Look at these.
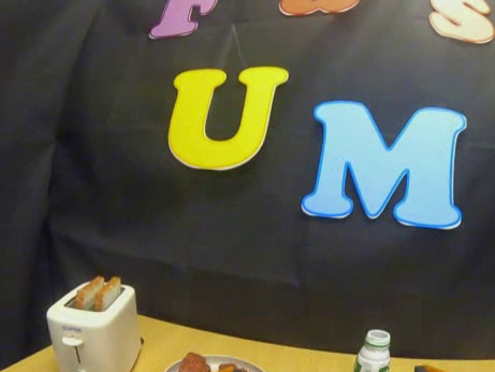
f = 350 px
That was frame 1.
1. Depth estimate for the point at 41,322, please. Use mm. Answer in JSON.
{"value_mm": 990}
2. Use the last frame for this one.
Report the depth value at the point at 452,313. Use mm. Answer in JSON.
{"value_mm": 634}
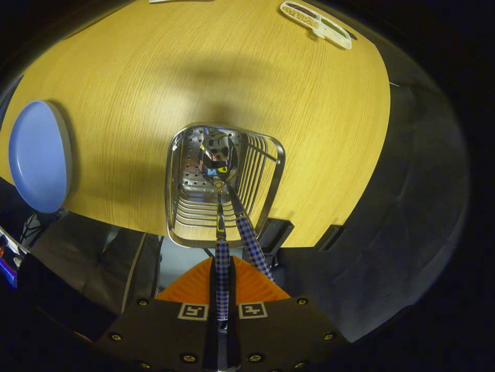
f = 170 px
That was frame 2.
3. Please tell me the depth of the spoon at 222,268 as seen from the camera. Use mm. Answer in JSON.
{"value_mm": 109}
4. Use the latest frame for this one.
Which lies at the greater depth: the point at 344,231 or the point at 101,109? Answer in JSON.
{"value": "point at 344,231"}
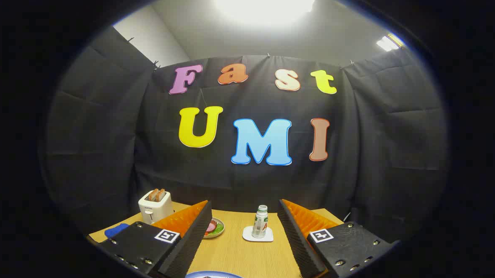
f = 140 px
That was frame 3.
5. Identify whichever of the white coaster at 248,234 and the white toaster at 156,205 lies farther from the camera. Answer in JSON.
{"value": "white coaster"}
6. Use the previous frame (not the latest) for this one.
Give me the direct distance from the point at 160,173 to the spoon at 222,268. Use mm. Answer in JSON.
{"value_mm": 154}
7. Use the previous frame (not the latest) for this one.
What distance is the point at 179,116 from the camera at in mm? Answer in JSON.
{"value_mm": 169}
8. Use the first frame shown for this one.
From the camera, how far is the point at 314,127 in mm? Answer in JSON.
{"value_mm": 745}
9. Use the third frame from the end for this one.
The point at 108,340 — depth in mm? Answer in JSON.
{"value_mm": 512}
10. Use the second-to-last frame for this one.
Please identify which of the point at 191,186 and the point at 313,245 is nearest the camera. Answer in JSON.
{"value": "point at 191,186"}
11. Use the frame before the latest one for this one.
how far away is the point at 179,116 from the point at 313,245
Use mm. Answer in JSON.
{"value_mm": 388}
